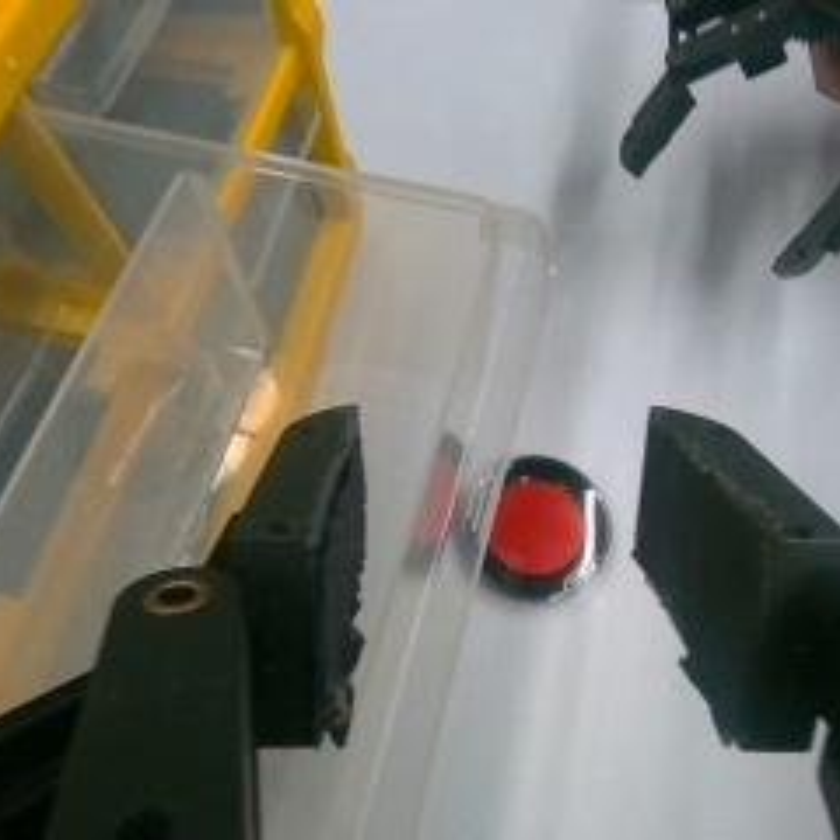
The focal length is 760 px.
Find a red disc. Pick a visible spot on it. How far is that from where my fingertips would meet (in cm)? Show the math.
Where the fingertips would meet: pixel (506, 463), depth ≈ 11.2 cm
Red disc: pixel (537, 533), depth ≈ 31.0 cm
Forward = object depth - fingertip depth = 31.0 - 11.2 = 19.8 cm
Right of the fingertips ≈ 3.2 cm
Down from the fingertips ≈ 4.1 cm
Straight-line distance = √(forward² + right² + down²) = √(19.8² + 3.2² + 4.1²) = 20.5 cm
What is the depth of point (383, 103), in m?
0.436
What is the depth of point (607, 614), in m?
0.303
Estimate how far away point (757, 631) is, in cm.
7.4
